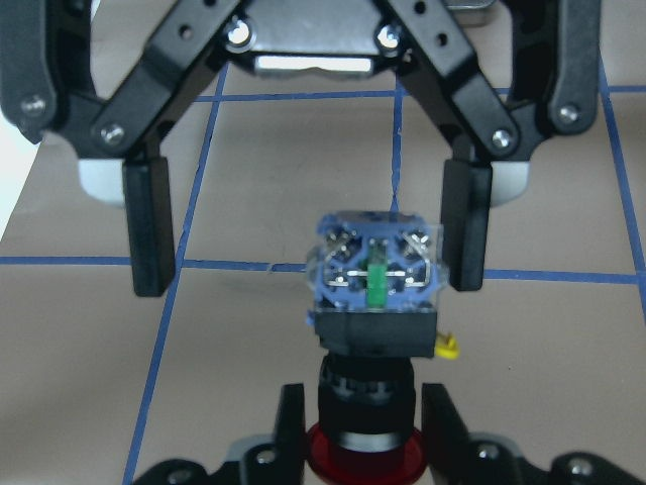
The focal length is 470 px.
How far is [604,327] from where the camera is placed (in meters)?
0.442

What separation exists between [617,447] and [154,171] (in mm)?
449

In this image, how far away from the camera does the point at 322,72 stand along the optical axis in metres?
0.121

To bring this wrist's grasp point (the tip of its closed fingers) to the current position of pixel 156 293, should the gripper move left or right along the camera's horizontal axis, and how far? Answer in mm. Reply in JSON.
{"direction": "left", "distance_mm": 59}

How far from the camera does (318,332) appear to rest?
0.129 meters

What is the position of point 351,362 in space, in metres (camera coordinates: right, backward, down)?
(0.007, -0.132, 0.034)

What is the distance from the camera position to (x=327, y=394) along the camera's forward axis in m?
0.136

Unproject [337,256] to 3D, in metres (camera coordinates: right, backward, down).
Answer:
(0.003, -0.128, 0.004)

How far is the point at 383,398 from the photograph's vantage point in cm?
13.2

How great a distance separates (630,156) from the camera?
1.690 ft

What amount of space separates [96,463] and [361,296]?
1.443 feet

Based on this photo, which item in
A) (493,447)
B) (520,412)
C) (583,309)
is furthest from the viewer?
(583,309)

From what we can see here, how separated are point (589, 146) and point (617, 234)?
0.112 meters

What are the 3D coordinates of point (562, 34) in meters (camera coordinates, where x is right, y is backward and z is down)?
(0.062, -0.123, -0.054)

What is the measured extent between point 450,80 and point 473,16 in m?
0.594

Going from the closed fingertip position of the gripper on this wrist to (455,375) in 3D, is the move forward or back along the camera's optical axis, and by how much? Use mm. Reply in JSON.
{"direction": "forward", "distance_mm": 280}

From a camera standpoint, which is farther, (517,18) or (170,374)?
(170,374)

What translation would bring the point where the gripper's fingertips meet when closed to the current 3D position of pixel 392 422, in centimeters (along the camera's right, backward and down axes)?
(0.7, 2.7, -0.7)

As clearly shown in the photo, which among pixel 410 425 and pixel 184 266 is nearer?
pixel 410 425

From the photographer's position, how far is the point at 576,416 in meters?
0.413

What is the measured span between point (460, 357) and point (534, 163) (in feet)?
0.784

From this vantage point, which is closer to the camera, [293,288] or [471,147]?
[471,147]

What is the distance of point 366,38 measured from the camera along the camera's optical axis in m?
0.117

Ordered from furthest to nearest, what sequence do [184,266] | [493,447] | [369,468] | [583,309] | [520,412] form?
[184,266] > [583,309] > [520,412] > [369,468] > [493,447]

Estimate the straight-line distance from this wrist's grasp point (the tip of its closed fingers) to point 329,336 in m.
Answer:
0.046

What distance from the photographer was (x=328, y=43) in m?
0.117

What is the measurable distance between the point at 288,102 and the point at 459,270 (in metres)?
0.502
